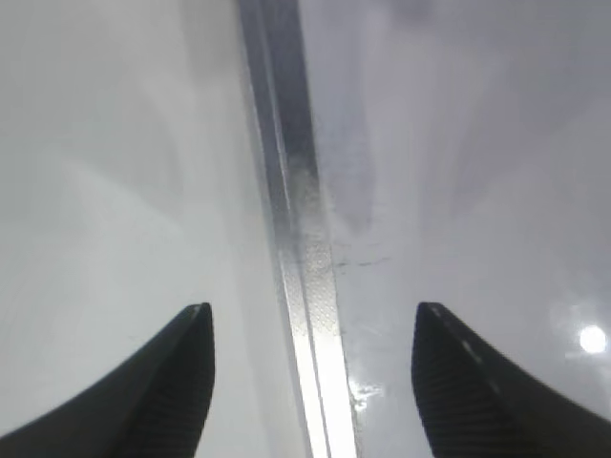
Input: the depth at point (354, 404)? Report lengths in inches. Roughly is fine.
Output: Maybe 7 in.
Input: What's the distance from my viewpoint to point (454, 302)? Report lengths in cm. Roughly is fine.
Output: Maybe 17 cm.
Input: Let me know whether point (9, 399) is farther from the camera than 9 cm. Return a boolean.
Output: true
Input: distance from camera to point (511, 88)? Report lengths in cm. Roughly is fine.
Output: Roughly 15 cm from the viewpoint.
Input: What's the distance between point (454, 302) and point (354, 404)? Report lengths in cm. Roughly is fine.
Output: Close to 5 cm.
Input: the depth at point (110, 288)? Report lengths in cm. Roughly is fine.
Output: 15 cm.
